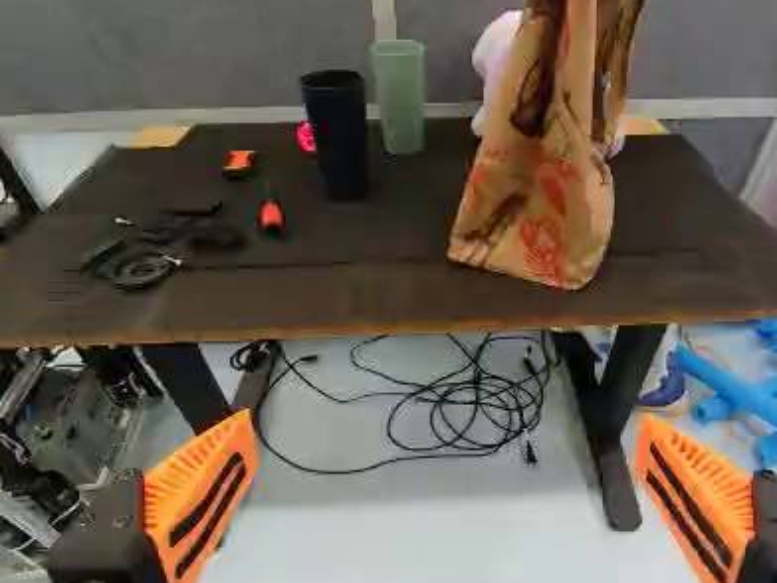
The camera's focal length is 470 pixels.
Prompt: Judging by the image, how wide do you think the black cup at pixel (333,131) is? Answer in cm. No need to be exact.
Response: A grasp on the black cup at pixel (333,131) requires a jaw opening of about 8 centimeters.

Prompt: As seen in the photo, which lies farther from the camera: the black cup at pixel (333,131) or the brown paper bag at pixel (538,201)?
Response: Out of the black cup at pixel (333,131) and the brown paper bag at pixel (538,201), the one further from the camera is the black cup.

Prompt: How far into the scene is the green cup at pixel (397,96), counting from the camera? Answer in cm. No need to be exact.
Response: Relative to the camera, the green cup at pixel (397,96) sits at a depth of 78 centimeters.

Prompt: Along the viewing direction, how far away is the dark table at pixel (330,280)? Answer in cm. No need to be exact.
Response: In camera coordinates, the dark table at pixel (330,280) has a depth of 60 centimeters.

